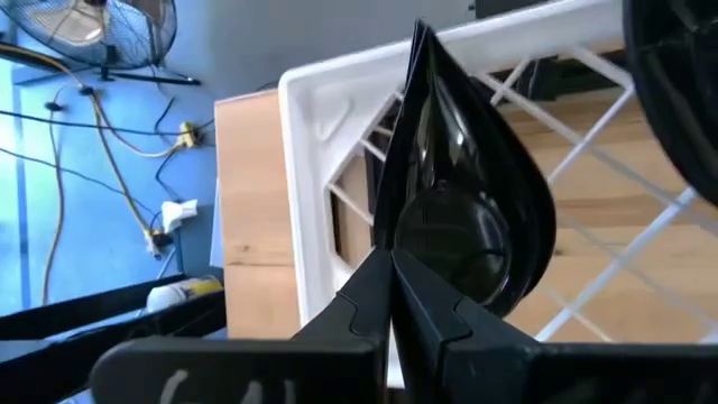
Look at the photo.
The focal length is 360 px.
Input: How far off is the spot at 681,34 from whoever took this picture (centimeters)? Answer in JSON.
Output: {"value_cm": 10.0}
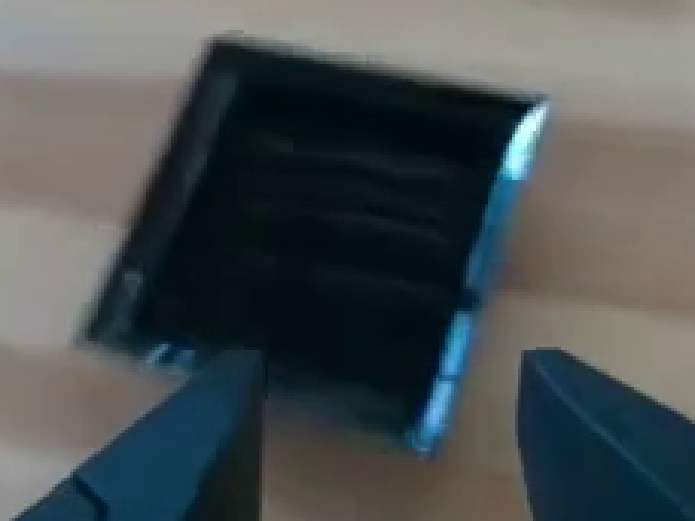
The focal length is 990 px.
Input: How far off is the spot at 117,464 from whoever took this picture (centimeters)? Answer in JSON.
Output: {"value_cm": 7.7}
